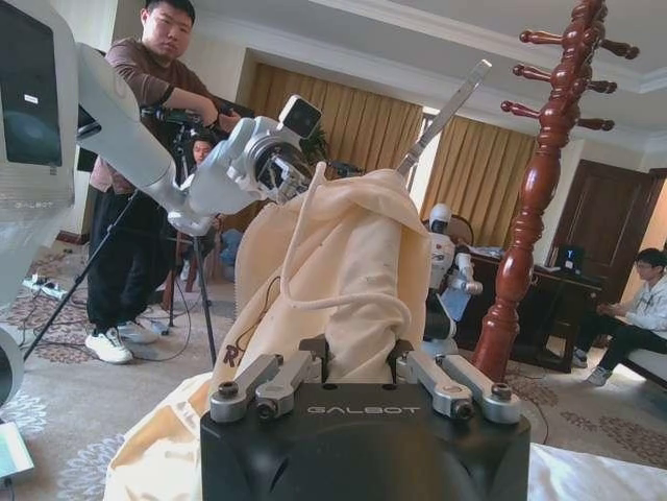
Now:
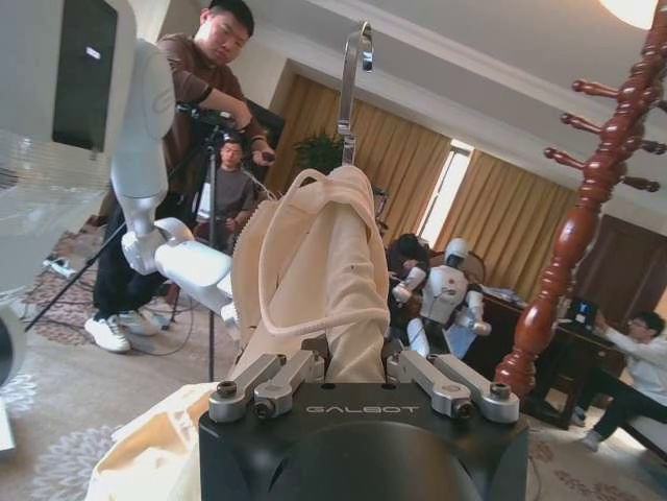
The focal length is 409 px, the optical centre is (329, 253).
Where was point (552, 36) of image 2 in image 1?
out of view
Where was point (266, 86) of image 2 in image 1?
[229, 79]
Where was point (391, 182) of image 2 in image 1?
[368, 157]
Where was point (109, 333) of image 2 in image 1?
[110, 346]
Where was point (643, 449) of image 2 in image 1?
[643, 380]
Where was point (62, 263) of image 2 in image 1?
[52, 286]
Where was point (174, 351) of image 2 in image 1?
[177, 354]
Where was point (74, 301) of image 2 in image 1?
[70, 320]
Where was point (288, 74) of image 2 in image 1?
[249, 64]
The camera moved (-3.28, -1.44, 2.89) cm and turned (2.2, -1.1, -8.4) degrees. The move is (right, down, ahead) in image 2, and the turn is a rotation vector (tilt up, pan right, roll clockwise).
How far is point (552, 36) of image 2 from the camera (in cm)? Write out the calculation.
In image 1: out of view, so can't triangulate
Estimated depth ≈ 280.2 cm
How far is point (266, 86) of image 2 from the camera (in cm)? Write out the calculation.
In image 1: (229, 79)
Lens distortion: small
Without the rotation = (229, 79) rotated by (-2.2, 1.1, 8.4) degrees = (264, 86)
Parallax in x = 264 - 266 = -2 px, too small to triangulate
Estimated depth ≈ 450.4 cm
